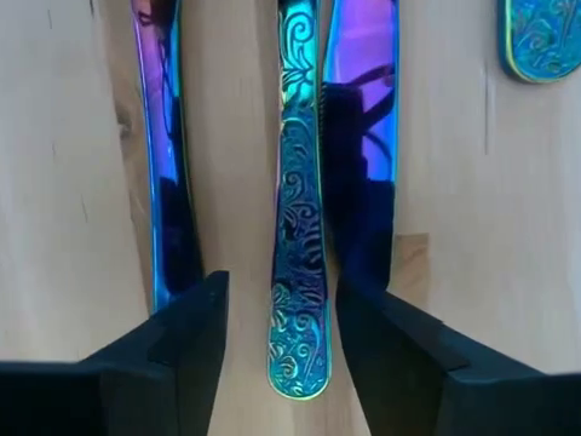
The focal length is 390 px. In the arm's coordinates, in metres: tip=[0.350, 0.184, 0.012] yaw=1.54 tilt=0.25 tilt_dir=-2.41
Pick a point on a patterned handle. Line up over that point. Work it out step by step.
Patterned handle: pixel (295, 207)
Spot straight below the gripper: (284, 290)
Gap right in the image ≈ 0.003 m
Gap up in the image ≈ 0.023 m
Image right, in the arm's axes = (cos(yaw), sin(yaw)) = (cos(1.54), sin(1.54)) = (0.031, 1.000)
Image up, in the arm's axes = (-sin(yaw), cos(yaw)) = (-1.000, 0.031)
Move = gap right × image right + gap up × image up = 0.003 × (0.031, 1.000) + 0.023 × (-1.000, 0.031) = (-0.023, 0.004) m
Goal = tip + move = (0.350, 0.184) + (-0.023, 0.004) = (0.327, 0.188) m
Distance to move = √((-0.023)² + 0.004²) = 0.023 m
Lined up to begin with (within 0.02 m)? 0.023 ≥ 0.02, so no
